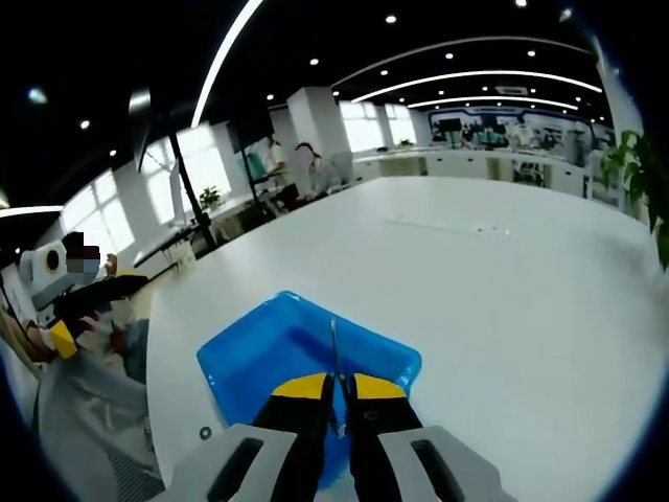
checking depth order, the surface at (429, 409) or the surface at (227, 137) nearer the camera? The surface at (429, 409)
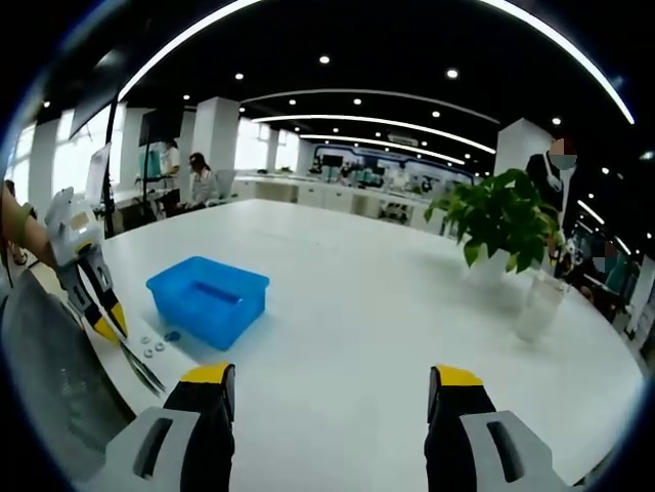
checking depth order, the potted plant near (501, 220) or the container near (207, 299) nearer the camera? The container
